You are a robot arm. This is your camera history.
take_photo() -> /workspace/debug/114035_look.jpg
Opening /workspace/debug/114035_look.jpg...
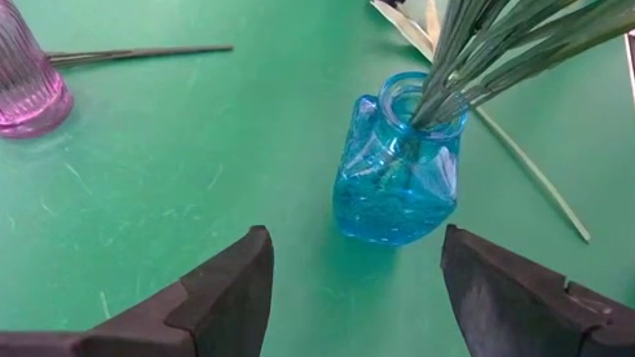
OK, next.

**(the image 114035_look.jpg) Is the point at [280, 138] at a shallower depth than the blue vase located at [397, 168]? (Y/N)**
N

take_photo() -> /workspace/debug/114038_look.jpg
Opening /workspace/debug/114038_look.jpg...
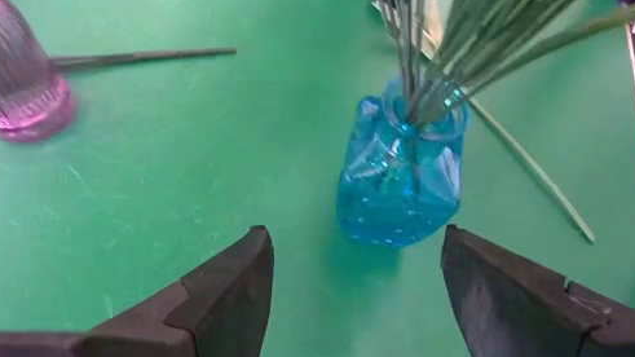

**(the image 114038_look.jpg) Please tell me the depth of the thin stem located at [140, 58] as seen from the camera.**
Roughly 38.1 cm from the viewpoint.

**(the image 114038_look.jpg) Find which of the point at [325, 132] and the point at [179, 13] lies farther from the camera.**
The point at [179, 13], it's more distant.

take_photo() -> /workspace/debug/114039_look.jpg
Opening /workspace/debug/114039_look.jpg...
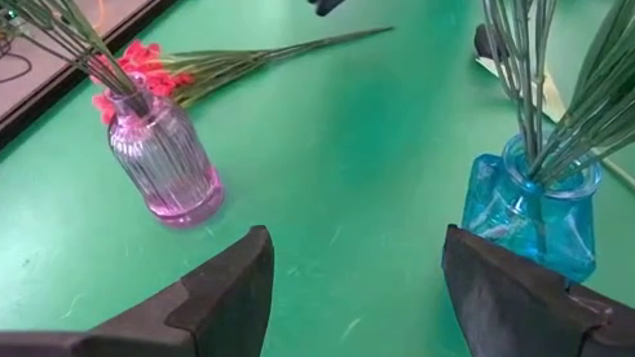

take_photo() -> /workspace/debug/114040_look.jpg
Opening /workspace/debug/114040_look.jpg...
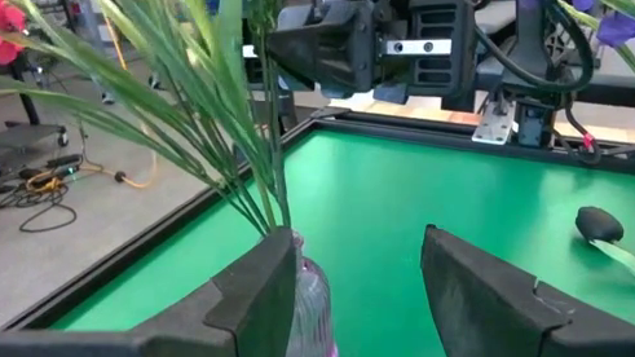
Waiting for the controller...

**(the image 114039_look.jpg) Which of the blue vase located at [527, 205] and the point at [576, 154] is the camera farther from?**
The blue vase located at [527, 205] is further away.

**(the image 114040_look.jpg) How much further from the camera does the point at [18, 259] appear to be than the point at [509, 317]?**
The point at [18, 259] is 182.4 cm farther back.

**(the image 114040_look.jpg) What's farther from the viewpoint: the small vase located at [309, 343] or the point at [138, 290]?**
the point at [138, 290]

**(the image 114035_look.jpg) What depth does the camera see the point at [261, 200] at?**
Looks like 31.5 cm.

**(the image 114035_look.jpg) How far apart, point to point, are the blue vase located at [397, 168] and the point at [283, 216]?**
The distance is about 12.0 cm.

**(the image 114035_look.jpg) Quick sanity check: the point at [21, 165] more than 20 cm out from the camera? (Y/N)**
Y

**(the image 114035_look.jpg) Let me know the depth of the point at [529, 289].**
Maybe 7.0 cm.

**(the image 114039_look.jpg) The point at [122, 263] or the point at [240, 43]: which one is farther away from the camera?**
The point at [240, 43] is the more distant one.

